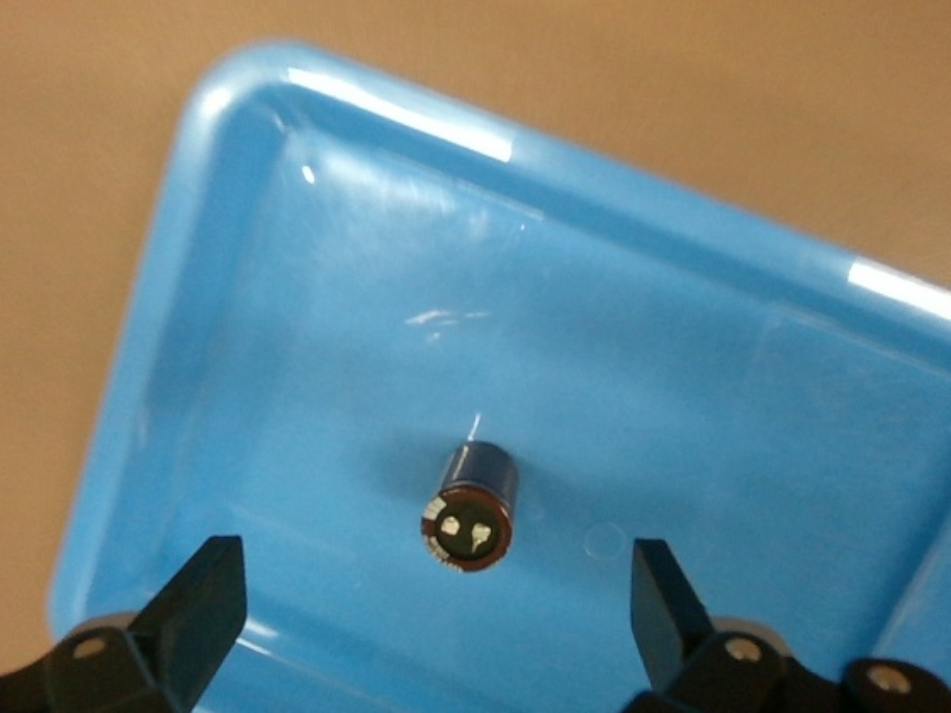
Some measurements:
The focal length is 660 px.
(1) the capacitor or the blue tray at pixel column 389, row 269 closer to fingers
Solution: The capacitor.
